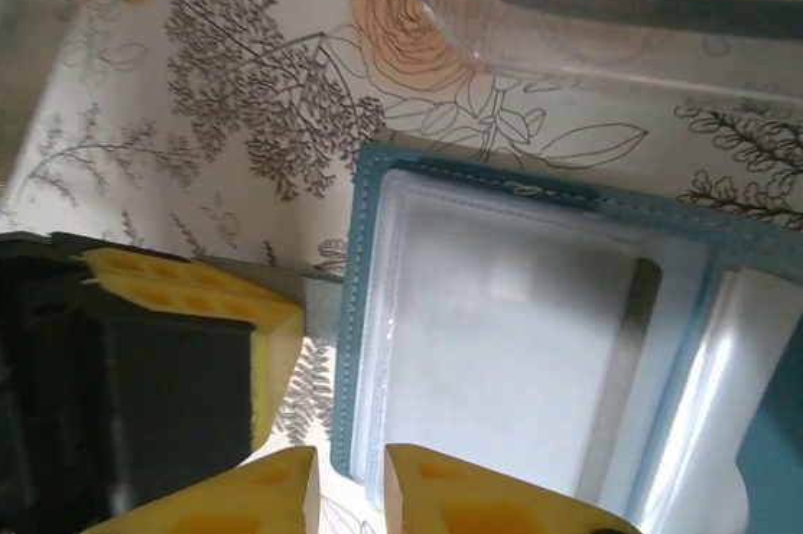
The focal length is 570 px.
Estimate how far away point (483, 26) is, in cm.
12.2
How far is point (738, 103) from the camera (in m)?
0.100
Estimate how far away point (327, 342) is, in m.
0.170
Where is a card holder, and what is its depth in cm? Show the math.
Location: (548, 331)
Edges: (342, 315), (758, 400)
Span in the image = sqrt((758 - 342)^2 + (400 - 315)^2) = 425 px
Real span: about 9.5 cm
Depth = focal length * real span / span in the image = 570 * 9.5 / 425 = 12.7 cm
